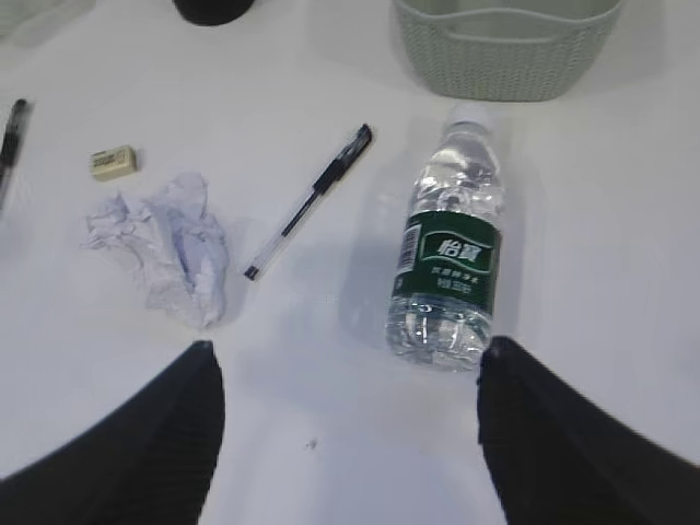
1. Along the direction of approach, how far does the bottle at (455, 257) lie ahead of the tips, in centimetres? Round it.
17 centimetres
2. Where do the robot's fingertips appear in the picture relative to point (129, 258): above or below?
Below
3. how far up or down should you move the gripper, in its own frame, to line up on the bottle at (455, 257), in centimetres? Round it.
6 centimetres down
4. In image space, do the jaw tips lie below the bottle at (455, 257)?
Yes
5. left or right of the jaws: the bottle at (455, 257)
Right
